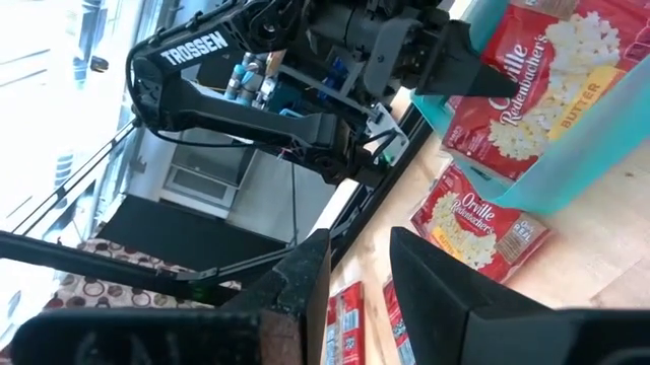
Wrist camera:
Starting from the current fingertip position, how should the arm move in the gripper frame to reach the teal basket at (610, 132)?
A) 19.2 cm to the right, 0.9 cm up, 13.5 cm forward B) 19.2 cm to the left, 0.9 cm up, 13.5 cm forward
A)

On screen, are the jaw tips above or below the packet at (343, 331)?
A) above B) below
A)

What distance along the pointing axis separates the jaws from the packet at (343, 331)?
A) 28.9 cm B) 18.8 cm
A)

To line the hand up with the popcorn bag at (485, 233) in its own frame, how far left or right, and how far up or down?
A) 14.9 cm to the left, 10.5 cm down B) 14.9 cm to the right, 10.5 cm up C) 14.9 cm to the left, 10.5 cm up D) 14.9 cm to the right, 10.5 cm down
D)

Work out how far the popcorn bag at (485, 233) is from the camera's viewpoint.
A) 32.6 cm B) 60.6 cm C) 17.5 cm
A)

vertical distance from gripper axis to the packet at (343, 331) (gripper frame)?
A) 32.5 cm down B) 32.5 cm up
A)

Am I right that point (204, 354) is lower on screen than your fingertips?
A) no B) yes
B)

